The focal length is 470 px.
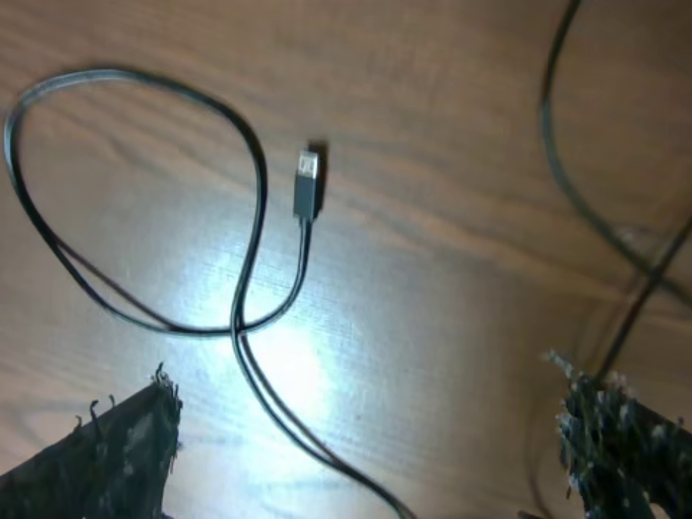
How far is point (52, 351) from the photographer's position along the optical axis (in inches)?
13.50

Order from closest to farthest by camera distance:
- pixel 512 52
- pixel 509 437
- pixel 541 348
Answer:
pixel 512 52 < pixel 541 348 < pixel 509 437

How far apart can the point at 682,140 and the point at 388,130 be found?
16.5 centimetres

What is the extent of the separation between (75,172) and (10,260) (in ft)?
0.276

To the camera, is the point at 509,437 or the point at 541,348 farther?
the point at 509,437

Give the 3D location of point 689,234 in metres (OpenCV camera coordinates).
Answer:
(0.204, -0.015, 0.269)

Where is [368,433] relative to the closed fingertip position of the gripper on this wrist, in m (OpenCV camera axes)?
(0.014, 0.090, 0.240)

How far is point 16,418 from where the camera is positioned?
366 mm

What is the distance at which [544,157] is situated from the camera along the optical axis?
265mm

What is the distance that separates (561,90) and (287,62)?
15.4 centimetres

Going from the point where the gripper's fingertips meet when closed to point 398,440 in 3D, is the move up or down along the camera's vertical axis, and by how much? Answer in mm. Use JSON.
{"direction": "down", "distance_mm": 95}

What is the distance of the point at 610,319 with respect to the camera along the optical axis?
290 mm

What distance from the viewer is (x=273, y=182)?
287 millimetres

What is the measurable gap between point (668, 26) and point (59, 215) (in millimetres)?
376

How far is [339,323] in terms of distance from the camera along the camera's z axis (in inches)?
12.25

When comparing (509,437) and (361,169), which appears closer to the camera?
(361,169)

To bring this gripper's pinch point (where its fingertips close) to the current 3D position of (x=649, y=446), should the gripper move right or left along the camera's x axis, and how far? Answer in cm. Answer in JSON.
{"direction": "right", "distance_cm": 4.5}

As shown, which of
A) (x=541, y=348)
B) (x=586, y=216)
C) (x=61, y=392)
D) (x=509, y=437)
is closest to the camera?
(x=586, y=216)

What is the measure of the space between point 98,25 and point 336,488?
34.6cm

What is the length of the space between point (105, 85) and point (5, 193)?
10.4 centimetres

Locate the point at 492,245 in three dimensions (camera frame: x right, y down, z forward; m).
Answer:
(0.090, -0.008, 0.284)

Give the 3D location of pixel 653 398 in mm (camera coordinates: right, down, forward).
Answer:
(205, 92, 303)

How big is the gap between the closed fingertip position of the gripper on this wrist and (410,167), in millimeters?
204

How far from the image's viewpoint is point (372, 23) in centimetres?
25.5

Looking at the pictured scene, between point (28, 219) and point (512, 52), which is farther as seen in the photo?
point (28, 219)

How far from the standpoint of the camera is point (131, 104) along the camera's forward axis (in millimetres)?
282

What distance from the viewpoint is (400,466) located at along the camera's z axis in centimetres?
34.1
